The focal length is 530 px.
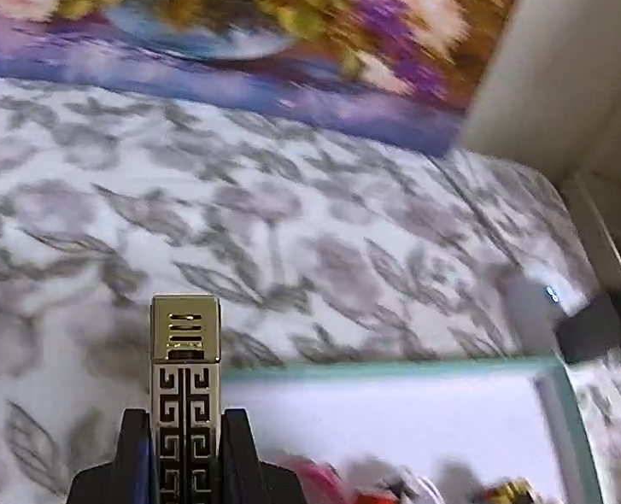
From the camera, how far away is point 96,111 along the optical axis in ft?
1.383

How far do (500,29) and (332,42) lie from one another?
0.170 metres

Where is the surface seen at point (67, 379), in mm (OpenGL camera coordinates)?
(-139, -74, -274)

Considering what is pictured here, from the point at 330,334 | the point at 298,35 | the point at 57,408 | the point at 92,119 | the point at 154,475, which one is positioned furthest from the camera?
the point at 298,35

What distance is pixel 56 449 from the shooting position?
247mm

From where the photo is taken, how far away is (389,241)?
44.2 centimetres

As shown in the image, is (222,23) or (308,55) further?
(308,55)

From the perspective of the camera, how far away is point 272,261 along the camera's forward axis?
384mm

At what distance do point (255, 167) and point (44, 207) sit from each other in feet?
0.598

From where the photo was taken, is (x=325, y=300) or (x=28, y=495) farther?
(x=325, y=300)

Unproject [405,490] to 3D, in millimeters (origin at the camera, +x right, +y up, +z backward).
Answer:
(59, -131, -273)

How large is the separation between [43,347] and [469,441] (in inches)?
11.62

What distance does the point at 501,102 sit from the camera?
23.04 inches

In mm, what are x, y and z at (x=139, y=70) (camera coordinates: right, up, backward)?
(-148, 169, -442)

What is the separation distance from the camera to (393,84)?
49.1 cm

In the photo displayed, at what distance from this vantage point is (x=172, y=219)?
1.201ft

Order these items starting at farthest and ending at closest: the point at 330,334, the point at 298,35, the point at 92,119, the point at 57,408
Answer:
the point at 298,35
the point at 92,119
the point at 330,334
the point at 57,408

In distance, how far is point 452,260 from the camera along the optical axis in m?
0.451

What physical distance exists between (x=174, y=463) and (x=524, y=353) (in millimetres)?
396

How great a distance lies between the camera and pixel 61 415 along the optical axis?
0.260 metres

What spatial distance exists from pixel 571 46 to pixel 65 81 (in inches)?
22.08

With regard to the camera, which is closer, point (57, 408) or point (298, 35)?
point (57, 408)

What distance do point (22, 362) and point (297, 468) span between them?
172 mm
